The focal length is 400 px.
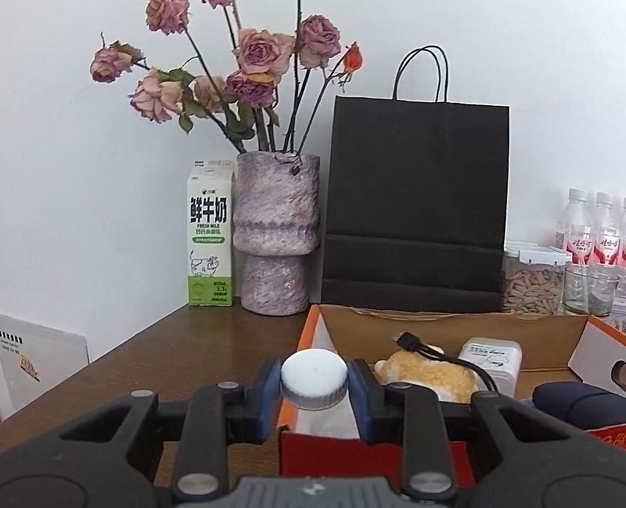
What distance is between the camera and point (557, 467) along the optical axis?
54 millimetres

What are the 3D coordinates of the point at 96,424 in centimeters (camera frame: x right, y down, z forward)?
(-5.1, 3.9, 7.7)

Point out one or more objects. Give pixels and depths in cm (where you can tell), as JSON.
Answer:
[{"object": "black USB cable", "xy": [431, 350]}, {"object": "dark pouch", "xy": [585, 406], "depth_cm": 24.3}, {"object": "white bottle cap", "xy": [315, 385], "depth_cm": 12.8}, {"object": "milk carton", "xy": [210, 234], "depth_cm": 60.8}, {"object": "white wipes pack", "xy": [492, 356], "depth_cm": 34.3}, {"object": "black paper bag", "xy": [417, 202], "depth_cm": 53.1}]

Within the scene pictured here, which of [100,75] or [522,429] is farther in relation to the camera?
[100,75]

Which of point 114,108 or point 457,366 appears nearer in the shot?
point 457,366

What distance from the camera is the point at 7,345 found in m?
0.89

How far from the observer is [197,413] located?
0.08 metres

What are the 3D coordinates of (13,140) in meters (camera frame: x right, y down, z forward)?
(-0.782, -0.307, 0.788)

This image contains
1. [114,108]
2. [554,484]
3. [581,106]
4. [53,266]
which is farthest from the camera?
[53,266]

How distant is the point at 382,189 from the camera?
0.54 meters

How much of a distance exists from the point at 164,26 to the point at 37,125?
0.55m

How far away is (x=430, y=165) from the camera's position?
522mm

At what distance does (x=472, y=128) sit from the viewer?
1.637ft

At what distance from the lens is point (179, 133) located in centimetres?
69.7

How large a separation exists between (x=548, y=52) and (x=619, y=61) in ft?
0.54

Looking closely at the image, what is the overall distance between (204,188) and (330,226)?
20.8cm

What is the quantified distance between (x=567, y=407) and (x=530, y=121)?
0.50 m

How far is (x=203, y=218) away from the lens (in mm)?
604
